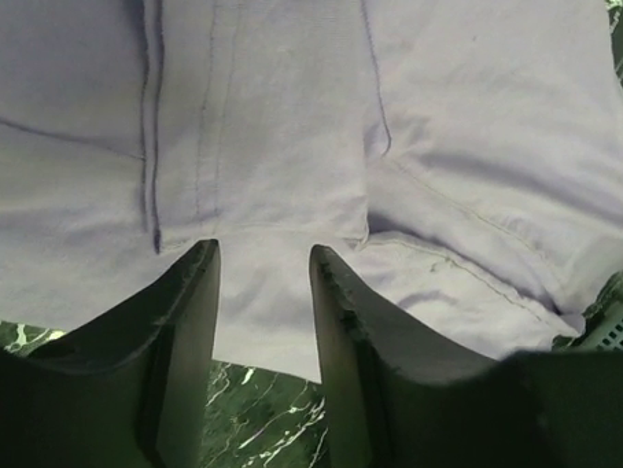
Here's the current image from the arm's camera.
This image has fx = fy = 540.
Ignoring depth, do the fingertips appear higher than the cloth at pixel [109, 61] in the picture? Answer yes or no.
no
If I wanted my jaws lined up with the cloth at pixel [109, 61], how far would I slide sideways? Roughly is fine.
4 centimeters to the left
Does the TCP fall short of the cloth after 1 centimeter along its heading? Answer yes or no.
yes
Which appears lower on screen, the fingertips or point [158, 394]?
point [158, 394]
